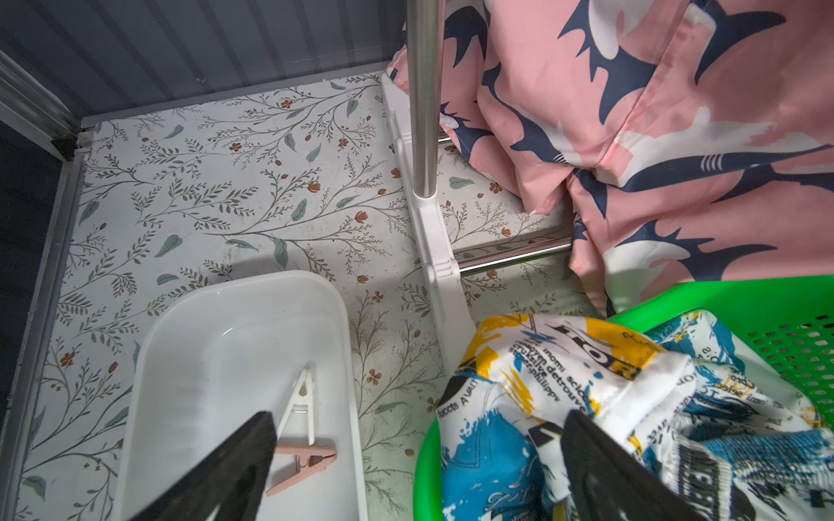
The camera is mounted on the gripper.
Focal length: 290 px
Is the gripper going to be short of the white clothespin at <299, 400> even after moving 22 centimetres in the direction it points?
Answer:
no
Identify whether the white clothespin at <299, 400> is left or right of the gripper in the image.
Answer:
left
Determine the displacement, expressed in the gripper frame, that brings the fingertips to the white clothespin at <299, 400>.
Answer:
left 10.4 centimetres / down 13.4 centimetres / forward 11.7 centimetres
